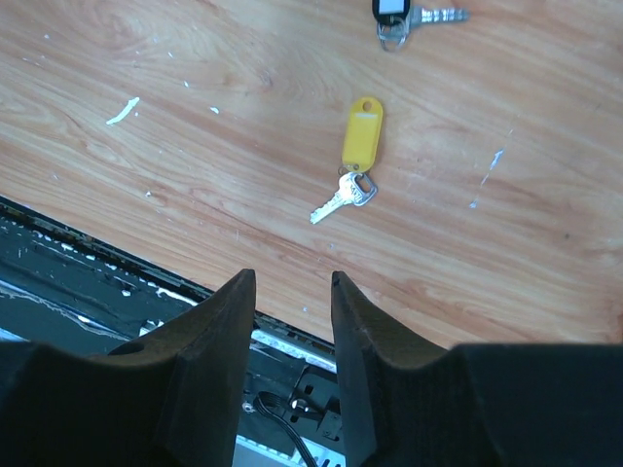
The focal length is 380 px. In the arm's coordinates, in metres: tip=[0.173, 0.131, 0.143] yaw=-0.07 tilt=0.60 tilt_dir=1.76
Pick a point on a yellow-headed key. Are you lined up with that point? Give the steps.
Yellow-headed key: pixel (357, 153)
Spot straight below the gripper: (330, 207)
Error right in the image ≈ 0.018 m
Error up in the image ≈ 0.040 m
Image right, in the arm's axes = (cos(yaw), sin(yaw)) = (cos(-0.07), sin(-0.07)) = (0.998, -0.070)
Image up, in the arm's axes = (-sin(yaw), cos(yaw)) = (0.070, 0.998)
Move = error right · image right + error up · image up = 0.018 · (0.998, -0.070) + 0.040 · (0.070, 0.998) = (0.021, 0.039) m
New position = tip + move = (0.173, 0.131) + (0.021, 0.039) = (0.194, 0.170) m
Distance to move = √(0.021² + 0.039²) = 0.044 m
Lined up (within 0.02 m)? 0.044 ≥ 0.02, so no
